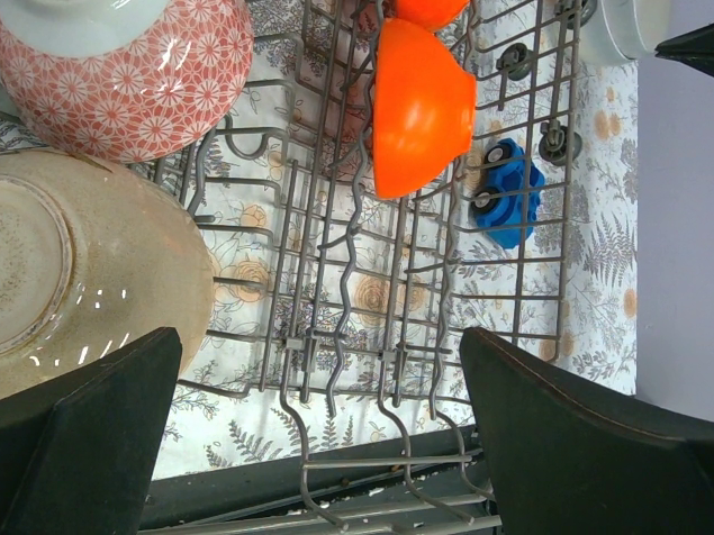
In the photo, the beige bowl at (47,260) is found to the left of the gripper.
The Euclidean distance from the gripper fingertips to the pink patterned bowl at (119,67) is thirteen centimetres.
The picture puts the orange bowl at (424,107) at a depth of twenty-seven centimetres.
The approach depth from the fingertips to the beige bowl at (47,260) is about two centimetres.
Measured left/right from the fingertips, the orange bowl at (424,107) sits six centimetres to the right.
